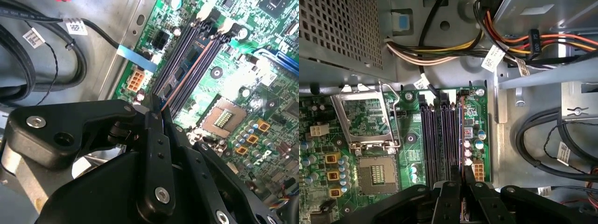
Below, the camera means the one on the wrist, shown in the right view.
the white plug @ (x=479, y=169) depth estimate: 0.18 m.
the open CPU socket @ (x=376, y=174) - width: 0.04 m.
